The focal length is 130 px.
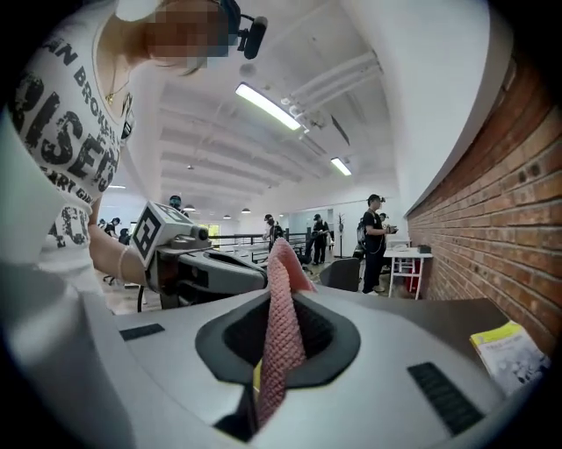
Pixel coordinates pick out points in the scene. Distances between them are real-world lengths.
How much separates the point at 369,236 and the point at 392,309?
1.66m

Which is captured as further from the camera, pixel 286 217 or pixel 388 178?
pixel 286 217

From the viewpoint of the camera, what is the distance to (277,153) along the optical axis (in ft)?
11.71

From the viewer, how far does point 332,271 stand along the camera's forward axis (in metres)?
1.16

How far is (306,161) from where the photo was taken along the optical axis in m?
4.25

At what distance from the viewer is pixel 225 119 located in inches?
89.54

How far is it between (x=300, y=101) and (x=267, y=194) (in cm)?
442.7

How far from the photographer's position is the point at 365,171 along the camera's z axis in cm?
423.8

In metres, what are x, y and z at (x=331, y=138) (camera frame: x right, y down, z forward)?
(0.977, -1.675, 2.290)

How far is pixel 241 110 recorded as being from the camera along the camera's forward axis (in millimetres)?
2093

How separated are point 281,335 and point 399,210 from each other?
5159 millimetres

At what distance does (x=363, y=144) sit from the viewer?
9.164ft

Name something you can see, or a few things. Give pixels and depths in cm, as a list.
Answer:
- pink cloth (279, 325): 7.2 cm

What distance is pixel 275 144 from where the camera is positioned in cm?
327.5

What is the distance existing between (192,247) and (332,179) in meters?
5.68

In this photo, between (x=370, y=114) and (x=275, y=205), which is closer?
(x=370, y=114)

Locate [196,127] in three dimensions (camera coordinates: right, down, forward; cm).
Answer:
(-195.5, -213.1, 228.1)
